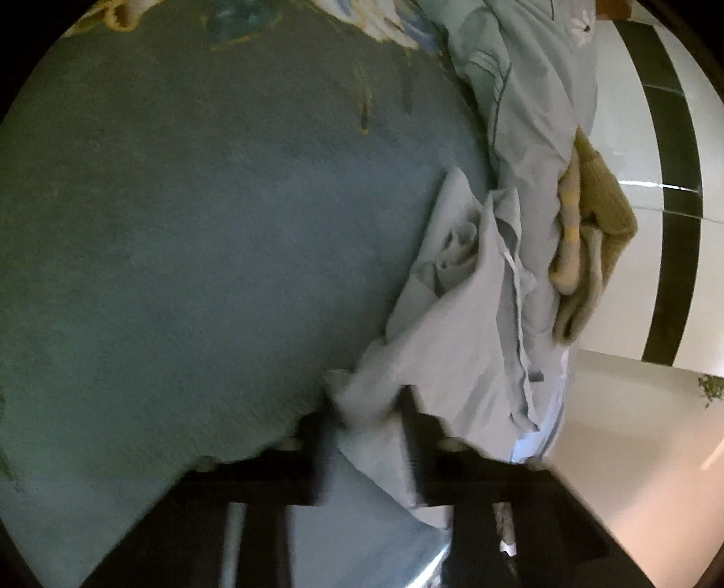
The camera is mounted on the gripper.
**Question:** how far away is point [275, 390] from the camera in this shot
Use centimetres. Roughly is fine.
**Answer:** 11

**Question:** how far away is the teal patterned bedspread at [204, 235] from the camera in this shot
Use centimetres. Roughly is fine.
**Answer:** 8

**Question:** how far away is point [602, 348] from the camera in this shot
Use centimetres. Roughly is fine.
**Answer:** 143

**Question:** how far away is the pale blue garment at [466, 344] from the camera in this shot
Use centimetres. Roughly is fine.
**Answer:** 16

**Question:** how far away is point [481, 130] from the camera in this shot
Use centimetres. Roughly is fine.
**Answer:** 21

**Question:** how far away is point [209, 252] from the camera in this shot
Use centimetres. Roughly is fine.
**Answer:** 8

